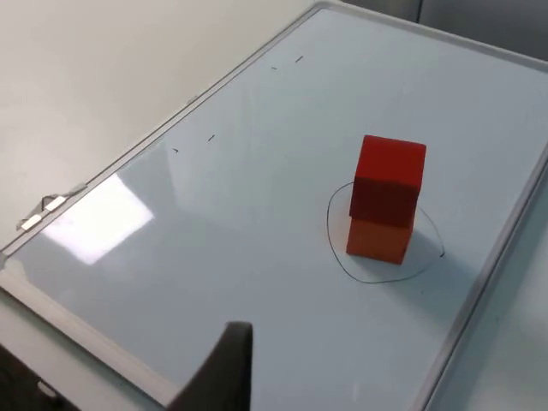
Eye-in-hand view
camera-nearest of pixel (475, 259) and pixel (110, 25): Pixel (475, 259).
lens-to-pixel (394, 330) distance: 42.6 centimeters.
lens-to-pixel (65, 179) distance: 56.0 centimeters.
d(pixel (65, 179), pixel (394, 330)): 37.2 centimeters.
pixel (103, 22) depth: 78.6 centimeters.
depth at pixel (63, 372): 41.3 centimeters.
